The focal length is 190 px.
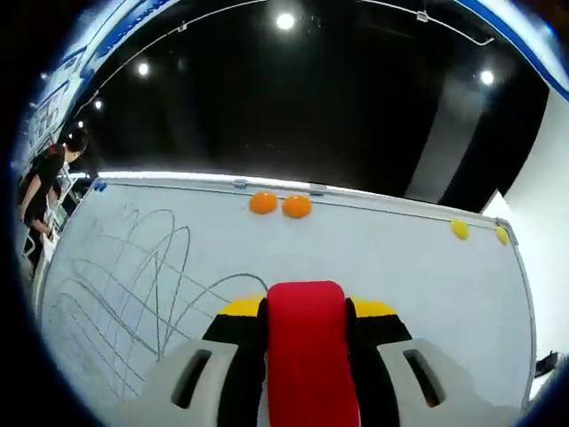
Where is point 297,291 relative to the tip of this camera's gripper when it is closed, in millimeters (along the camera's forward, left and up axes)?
(-23, 14, 11)

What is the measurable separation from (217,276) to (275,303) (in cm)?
6.2

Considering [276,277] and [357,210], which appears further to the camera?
[357,210]

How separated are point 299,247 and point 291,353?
8.8cm

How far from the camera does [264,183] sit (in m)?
0.203

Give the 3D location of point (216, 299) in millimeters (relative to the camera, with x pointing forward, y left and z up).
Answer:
(122, 64, -62)

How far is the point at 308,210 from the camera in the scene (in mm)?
180

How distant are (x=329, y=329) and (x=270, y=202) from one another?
0.131 m

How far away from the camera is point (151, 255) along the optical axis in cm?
13.9

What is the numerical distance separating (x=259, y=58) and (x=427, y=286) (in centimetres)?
32.7

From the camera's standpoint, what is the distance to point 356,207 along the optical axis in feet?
0.604

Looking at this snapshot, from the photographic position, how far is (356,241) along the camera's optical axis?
0.520 feet

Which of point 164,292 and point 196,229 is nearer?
point 164,292

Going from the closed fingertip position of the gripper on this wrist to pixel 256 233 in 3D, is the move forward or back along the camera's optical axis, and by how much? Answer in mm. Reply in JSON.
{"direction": "forward", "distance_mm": 37}

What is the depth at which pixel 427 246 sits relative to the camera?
5.96 inches

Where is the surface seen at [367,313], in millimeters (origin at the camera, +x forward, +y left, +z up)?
(83, -34, -50)

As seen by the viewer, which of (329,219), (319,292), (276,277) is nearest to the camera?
(319,292)

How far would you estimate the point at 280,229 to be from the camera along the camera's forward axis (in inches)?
6.59

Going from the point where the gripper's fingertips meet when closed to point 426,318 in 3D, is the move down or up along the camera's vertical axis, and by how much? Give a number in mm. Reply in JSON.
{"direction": "down", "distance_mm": 24}

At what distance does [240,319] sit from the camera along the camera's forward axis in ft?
0.266

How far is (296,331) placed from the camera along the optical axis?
3.53 inches

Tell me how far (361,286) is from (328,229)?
60mm

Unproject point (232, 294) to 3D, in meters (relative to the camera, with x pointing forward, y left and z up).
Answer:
(0.126, 0.052, -0.058)

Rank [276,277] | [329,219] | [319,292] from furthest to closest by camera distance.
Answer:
[329,219], [276,277], [319,292]

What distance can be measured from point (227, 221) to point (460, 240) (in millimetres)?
250

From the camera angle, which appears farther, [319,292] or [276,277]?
[276,277]

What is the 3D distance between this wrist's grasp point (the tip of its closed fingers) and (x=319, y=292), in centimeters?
2.6
